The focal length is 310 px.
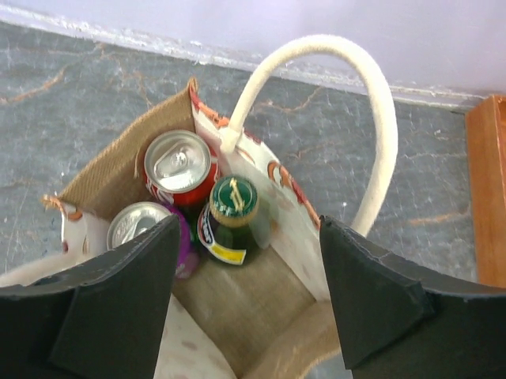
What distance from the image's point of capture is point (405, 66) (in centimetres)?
38.0

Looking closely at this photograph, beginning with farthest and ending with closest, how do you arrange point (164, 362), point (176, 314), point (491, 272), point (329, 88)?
point (329, 88) → point (491, 272) → point (176, 314) → point (164, 362)

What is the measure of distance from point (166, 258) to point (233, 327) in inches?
8.94

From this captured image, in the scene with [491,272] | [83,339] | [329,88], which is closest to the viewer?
[83,339]

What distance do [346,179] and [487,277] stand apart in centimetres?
18.7

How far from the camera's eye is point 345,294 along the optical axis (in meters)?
0.108

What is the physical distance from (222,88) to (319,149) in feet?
0.495

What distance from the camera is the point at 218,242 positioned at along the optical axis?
22.1cm

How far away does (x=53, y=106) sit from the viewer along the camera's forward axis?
38.4cm

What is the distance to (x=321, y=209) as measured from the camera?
36.5 cm

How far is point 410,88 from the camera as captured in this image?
409 millimetres

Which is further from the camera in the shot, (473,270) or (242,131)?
(473,270)

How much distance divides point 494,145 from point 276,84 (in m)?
0.273

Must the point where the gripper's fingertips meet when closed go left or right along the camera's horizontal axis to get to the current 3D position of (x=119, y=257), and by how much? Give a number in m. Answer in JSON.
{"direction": "left", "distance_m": 0.039}

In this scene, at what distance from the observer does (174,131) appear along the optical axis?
255 mm

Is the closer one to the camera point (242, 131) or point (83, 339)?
point (83, 339)

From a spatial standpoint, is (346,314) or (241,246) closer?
(346,314)

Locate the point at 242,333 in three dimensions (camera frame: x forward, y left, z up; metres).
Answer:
(0.319, 0.011, -0.149)

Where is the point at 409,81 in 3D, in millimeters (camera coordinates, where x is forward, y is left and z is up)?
(400, -204, 143)

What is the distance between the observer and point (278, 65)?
17.4 cm

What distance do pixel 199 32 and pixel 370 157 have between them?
26.6 centimetres

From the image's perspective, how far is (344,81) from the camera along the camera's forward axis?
1.334ft

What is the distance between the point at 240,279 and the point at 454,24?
0.355m

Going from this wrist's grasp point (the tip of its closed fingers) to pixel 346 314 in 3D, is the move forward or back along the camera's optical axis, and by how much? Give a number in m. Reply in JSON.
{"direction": "back", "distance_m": 0.042}

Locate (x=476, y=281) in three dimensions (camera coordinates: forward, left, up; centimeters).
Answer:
(35.1, -25.8, -10.5)

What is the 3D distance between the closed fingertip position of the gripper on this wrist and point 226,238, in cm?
6.9

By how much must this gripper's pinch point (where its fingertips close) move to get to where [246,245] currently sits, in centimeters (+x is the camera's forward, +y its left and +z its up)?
(7.8, 0.3, -2.3)
